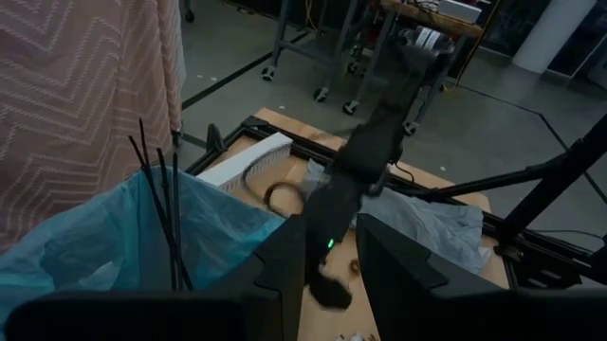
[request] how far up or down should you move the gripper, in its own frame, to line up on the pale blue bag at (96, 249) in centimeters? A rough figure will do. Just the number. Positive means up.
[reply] -11
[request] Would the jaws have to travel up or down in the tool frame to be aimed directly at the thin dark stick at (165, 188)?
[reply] down
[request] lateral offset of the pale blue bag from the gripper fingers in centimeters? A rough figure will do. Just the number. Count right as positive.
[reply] -21
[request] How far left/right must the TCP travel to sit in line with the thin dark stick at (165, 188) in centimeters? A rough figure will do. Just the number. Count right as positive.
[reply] -17
